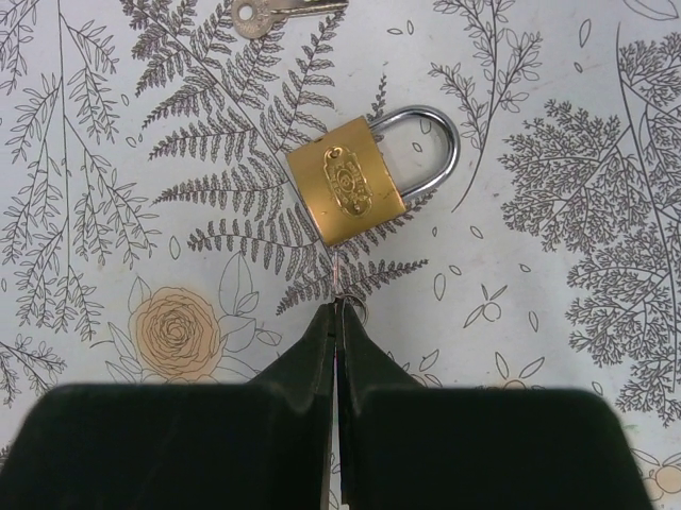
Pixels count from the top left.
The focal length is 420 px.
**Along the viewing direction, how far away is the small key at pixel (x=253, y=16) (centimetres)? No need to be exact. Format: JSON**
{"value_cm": 15}

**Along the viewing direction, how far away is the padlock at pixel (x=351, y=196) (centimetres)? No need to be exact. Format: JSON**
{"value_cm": 15}

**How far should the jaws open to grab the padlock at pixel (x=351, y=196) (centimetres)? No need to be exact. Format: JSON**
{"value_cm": 4}

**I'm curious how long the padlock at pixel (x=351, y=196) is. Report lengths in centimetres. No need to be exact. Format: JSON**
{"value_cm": 6}

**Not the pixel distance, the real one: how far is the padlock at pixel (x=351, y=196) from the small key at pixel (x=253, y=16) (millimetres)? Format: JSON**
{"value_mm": 79}

